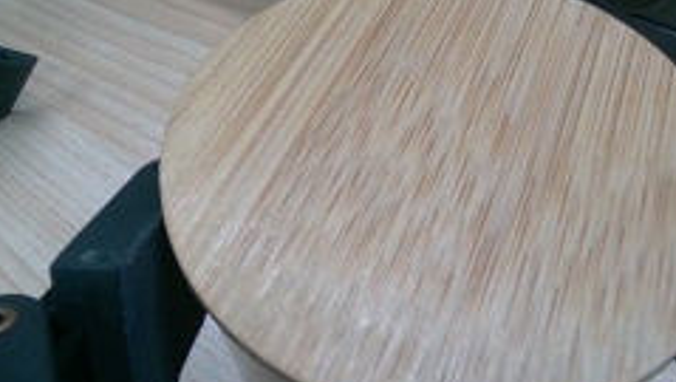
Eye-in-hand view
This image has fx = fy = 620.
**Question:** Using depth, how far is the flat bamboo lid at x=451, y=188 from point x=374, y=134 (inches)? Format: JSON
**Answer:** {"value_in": 0.4}

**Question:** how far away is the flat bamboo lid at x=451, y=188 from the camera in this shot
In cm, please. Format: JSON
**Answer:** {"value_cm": 6.1}

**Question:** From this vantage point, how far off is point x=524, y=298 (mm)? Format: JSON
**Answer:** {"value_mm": 54}

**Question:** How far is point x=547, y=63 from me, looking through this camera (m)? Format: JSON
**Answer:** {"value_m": 0.070}

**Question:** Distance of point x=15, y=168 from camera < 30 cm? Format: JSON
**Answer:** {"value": true}

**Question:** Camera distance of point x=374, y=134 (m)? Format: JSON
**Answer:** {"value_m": 0.065}

